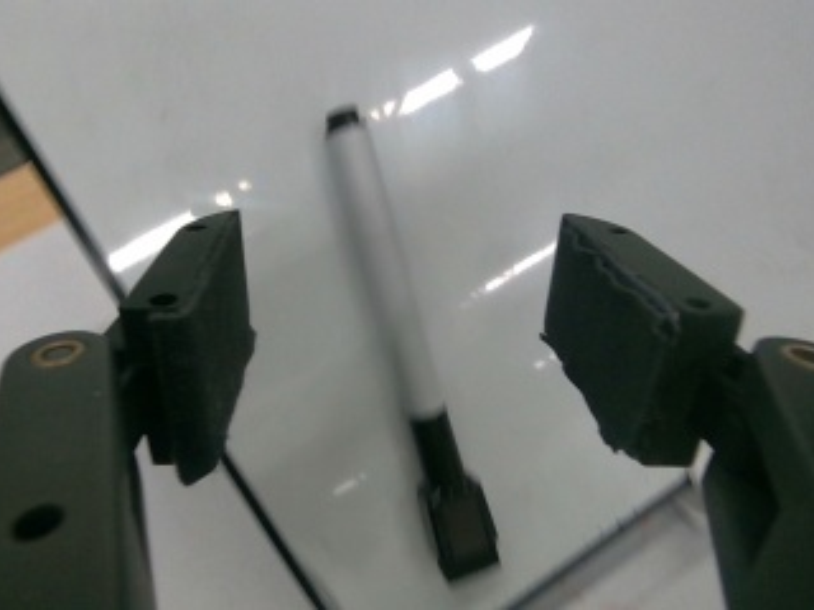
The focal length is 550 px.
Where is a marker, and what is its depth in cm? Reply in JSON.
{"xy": [451, 491], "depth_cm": 14.2}
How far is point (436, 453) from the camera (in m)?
0.14
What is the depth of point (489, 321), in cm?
14.7
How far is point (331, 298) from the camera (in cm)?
13.8
